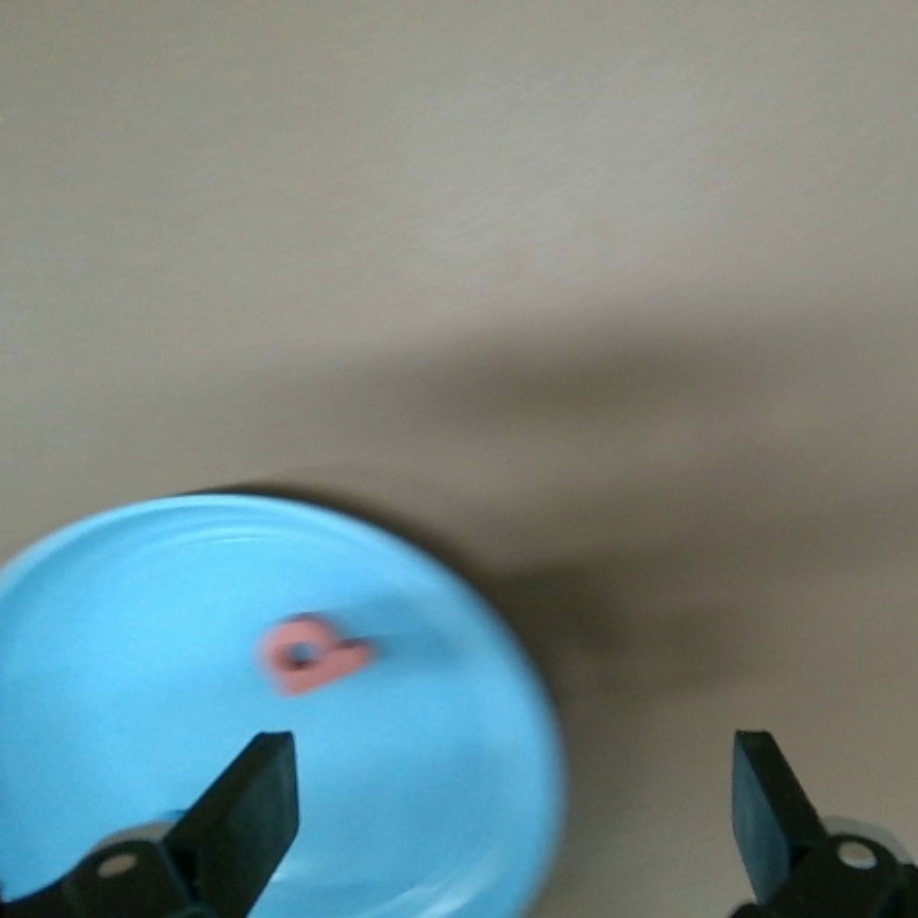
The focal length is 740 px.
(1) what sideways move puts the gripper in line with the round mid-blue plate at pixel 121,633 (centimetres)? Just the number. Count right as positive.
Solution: -13.7
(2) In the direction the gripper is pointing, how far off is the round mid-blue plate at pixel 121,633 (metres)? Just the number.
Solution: 0.080
